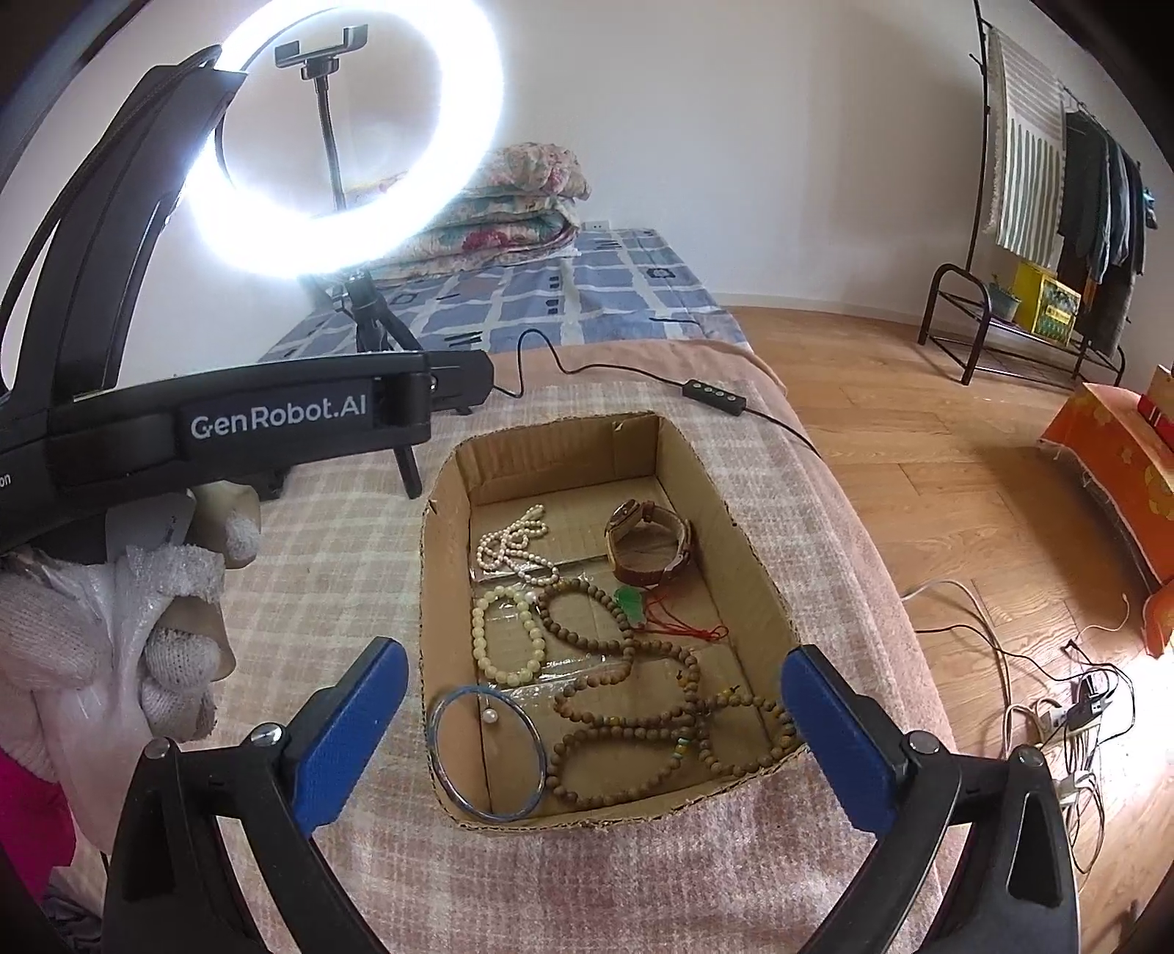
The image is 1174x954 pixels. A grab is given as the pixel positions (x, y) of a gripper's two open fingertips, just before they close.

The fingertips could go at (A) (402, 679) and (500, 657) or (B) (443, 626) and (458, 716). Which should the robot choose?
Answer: A

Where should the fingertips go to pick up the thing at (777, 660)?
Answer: [[407, 589], [490, 587]]

